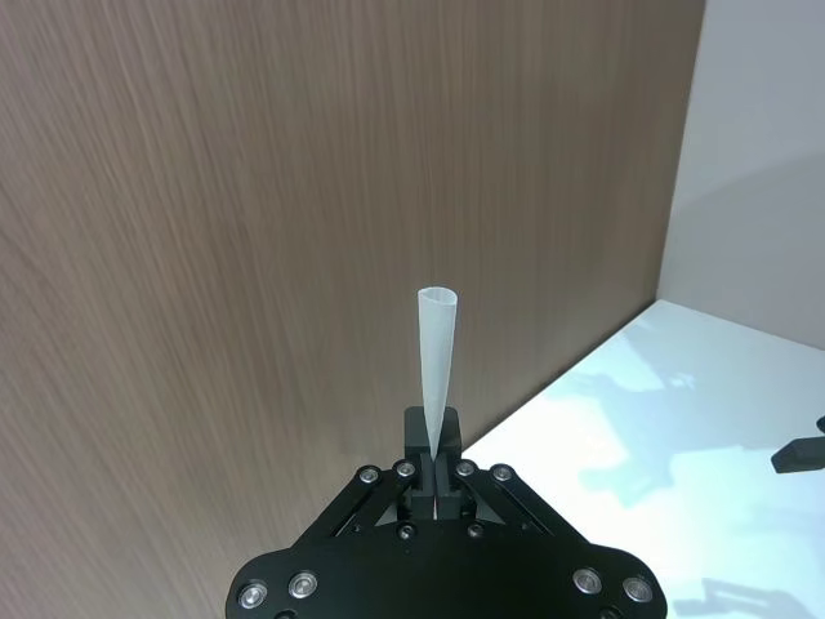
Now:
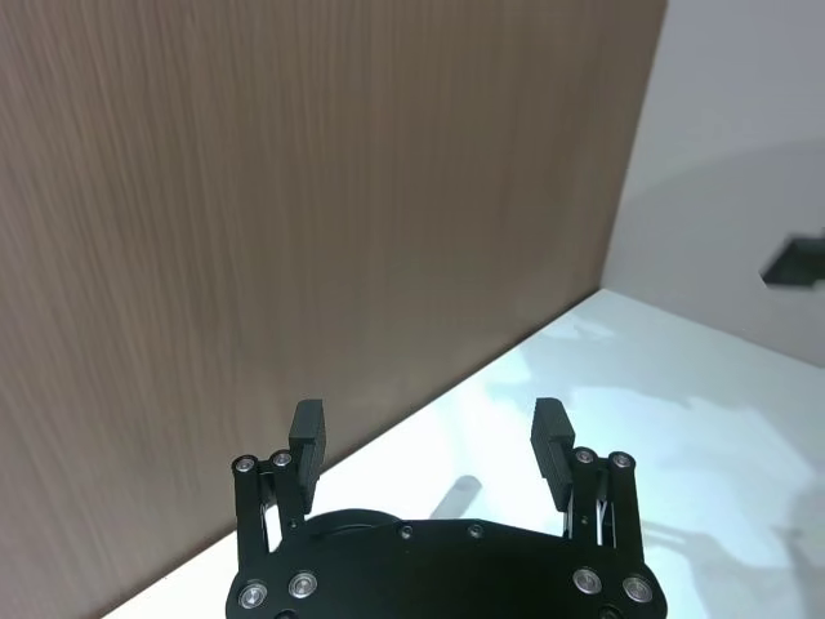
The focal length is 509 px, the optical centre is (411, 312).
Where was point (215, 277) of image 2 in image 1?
[276, 357]
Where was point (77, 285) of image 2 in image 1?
[165, 383]
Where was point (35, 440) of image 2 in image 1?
[142, 508]
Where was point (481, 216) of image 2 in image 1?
[521, 256]
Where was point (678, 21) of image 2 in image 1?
[718, 29]
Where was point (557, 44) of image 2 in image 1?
[584, 83]
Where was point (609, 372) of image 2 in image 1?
[666, 391]
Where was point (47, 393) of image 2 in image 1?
[148, 471]
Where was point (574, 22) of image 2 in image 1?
[600, 59]
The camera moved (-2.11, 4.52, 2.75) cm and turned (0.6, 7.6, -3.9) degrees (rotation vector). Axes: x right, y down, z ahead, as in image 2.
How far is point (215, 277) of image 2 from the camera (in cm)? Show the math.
Same point in image 1: (276, 357)
Lens distortion: small
Corrected for the turn = (276, 357) rotated by (-0.6, -7.6, 3.9) degrees = (197, 352)
Disparity in y = 352 - 277 = 75 px
Pixels from centre = 352 - 312 = 40 px
Depth = (focal length · move down - pixels from centre · move ahead) / disparity = (509 · 4.52 - 40 · 2.75) / 75 = (2300.68 - 110) / 75 = 2190.68 / 75 = 29.2 cm
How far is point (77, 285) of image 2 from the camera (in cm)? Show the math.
Same point in image 1: (165, 383)
Lens distortion: small
Corrected for the turn = (165, 383) rotated by (-0.6, -7.6, 3.9) degrees = (70, 374)
Disparity in y = 374 - 285 = 89 px
Pixels from centre = 374 - 312 = 62 px
Depth = (focal length · move down - pixels from centre · move ahead) / disparity = (509 · 4.52 - 62 · 2.75) / 89 = (2300.68 - 170.5) / 89 = 2130.18 / 89 = 23.9 cm
